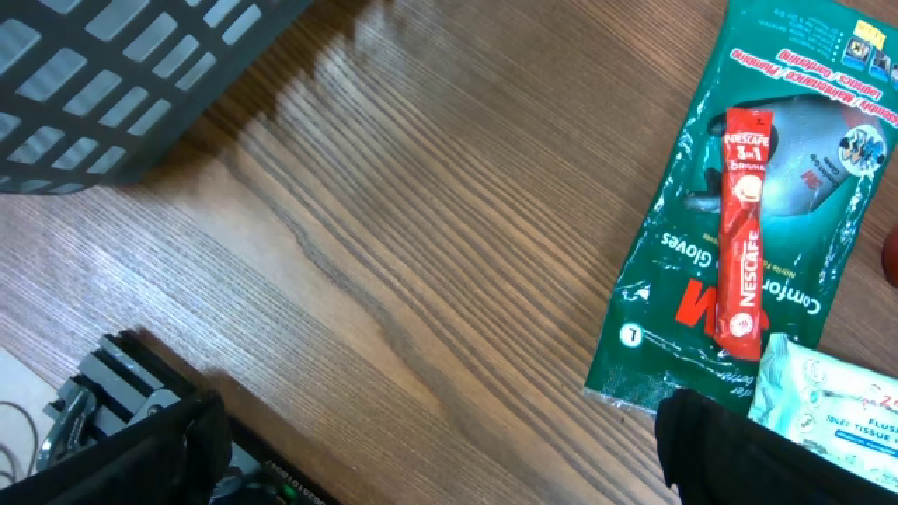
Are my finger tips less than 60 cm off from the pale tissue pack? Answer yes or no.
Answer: yes
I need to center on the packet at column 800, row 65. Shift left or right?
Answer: right
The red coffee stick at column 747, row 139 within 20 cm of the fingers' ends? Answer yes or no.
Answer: no
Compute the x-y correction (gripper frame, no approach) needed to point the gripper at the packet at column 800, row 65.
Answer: right: 22.2 cm, then up: 5.4 cm
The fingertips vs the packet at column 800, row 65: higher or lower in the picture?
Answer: lower
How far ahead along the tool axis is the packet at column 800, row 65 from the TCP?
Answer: about 24.0 cm
